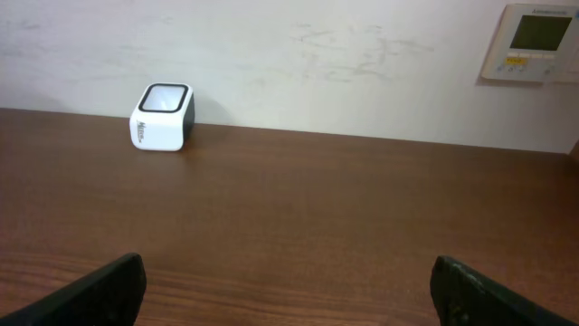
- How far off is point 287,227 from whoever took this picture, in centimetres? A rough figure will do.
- 37 cm.
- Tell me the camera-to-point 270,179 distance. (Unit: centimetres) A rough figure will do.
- 47 cm.
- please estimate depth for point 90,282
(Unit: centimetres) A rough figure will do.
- 7 cm.
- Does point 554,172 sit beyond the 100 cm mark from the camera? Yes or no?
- No.
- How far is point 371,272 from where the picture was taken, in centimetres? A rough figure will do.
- 32 cm.
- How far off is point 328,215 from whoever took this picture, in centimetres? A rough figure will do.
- 39 cm.
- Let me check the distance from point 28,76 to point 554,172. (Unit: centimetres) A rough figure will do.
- 108 cm.
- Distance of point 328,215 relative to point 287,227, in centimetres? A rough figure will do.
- 6 cm.
